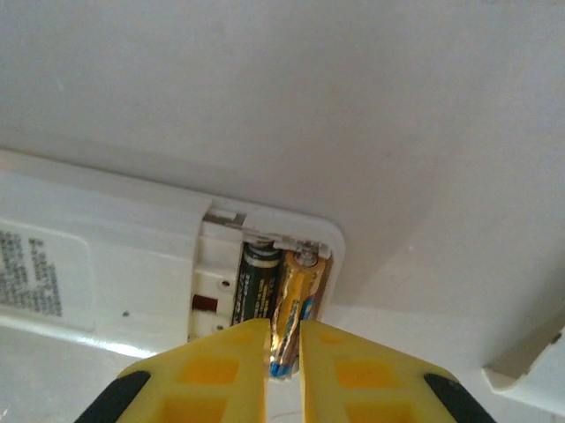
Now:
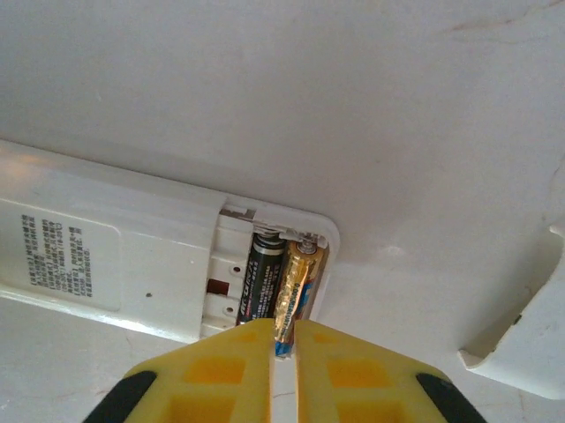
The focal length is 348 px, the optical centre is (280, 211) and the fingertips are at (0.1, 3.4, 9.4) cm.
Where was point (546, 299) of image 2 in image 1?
out of view
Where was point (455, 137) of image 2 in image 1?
[480, 123]
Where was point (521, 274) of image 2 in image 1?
[556, 285]
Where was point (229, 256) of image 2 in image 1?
[216, 269]
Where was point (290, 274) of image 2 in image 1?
[287, 289]
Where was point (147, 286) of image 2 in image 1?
[124, 304]
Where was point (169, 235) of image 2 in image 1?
[145, 246]
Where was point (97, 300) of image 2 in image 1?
[68, 319]
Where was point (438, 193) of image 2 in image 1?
[458, 192]
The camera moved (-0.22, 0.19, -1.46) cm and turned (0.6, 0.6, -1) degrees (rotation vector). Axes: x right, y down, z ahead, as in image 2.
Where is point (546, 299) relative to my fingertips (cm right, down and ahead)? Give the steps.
Match in image 1: out of view, so can't triangulate
Depth ≈ 9.8 cm
Right of the camera = (x - centre x) * depth / focal length = (546 - 280) * 9.8 / 348 = 7.5 cm
Down from the camera = (y - centre y) * depth / focal length = (299 - 211) * 9.8 / 348 = 2.5 cm
From the fingertips = (right, down, depth) - fingertips = (7.5, 2.5, 9.8) - (0.1, 3.4, 9.4) = (7.4, -0.9, 0.4) cm
Would the fingertips close on that exact spot? no
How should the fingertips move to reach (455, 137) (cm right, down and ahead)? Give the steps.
Match in image 1: (480, 123)
Lens distortion: small
Corrected for the turn = (480, 123) rotated by (-0.6, -0.6, 1) degrees = (476, 131)
Parallax in x = 476 - 455 = 21 px
Pixels from centre = 476 - 280 = 196 px
Depth = (focal length * move right - pixels from centre * move ahead) / parallax = (348 * (-0.22) - 196 * (-1.46)) / 21 = (-76.56 - (-286.16)) / 21 = 209.6 / 21 = 10.0 cm
Right of the camera = (x - centre x) * depth / focal length = (455 - 280) * 10.0 / 348 = 5.0 cm
Down from the camera = (y - centre y) * depth / focal length = (137 - 211) * 10.0 / 348 = -2.1 cm
From the fingertips = (right, down, depth) - fingertips = (5.0, -2.1, 10.0) - (0.1, 3.4, 9.4) = (4.9, -5.5, 0.6) cm
Would the fingertips close on that exact spot? no
